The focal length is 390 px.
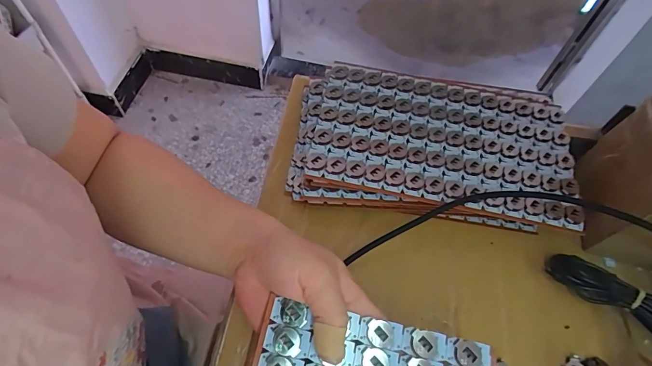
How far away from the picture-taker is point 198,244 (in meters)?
0.31

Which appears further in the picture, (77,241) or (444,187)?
(444,187)

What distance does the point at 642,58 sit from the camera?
106.8 cm

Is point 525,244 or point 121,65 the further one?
point 121,65

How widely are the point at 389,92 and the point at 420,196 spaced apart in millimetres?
123

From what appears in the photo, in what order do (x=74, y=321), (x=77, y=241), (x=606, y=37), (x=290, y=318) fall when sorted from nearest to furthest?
(x=74, y=321) → (x=77, y=241) → (x=290, y=318) → (x=606, y=37)

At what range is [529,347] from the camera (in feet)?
1.06

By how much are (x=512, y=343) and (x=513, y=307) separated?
0.03m

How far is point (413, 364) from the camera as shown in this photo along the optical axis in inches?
9.94

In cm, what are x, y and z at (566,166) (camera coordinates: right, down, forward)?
(22.9, -1.5, 36.9)

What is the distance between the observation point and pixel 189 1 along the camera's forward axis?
119.5 centimetres

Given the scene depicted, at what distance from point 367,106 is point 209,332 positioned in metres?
0.32

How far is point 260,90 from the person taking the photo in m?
1.51

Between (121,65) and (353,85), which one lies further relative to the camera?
(121,65)

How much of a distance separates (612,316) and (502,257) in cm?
9.8

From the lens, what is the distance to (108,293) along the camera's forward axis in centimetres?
23.3

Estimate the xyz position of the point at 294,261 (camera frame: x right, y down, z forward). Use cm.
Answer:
(-2.1, 5.1, 25.4)

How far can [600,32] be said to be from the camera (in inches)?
45.51

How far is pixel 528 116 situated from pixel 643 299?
19.0cm

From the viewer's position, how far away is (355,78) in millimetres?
409

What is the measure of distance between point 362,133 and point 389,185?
6.3 centimetres

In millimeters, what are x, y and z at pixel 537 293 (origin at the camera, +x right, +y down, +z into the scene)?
(191, 99, 349)

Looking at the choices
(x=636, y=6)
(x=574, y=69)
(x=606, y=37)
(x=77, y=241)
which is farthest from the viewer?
(x=574, y=69)
